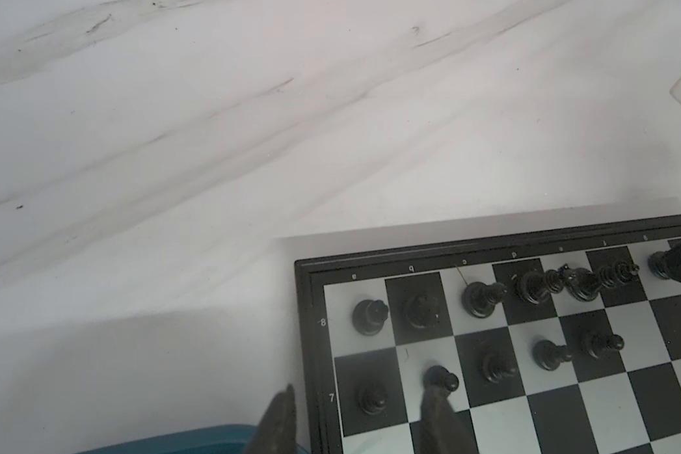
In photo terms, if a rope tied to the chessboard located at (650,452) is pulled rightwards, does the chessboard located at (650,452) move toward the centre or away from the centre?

Away from the centre.

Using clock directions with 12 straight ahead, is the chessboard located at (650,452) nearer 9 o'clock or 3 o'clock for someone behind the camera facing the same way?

3 o'clock.

